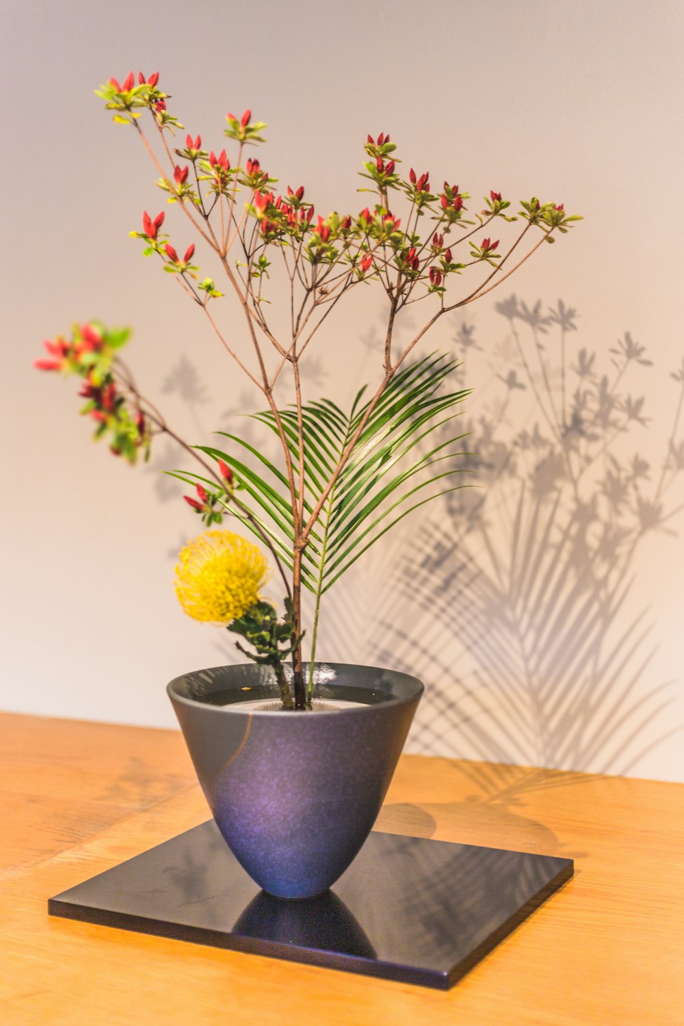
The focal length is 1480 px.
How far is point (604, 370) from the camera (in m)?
1.75
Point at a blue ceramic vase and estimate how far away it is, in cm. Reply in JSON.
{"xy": [295, 765], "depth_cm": 120.1}
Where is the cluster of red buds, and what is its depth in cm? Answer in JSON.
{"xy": [100, 386], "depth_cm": 103.0}
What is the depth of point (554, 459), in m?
1.78
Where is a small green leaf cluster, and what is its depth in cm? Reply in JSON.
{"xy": [269, 640], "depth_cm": 122.5}
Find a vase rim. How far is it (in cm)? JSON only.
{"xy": [355, 709], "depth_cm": 120.1}
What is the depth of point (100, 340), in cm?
99.6
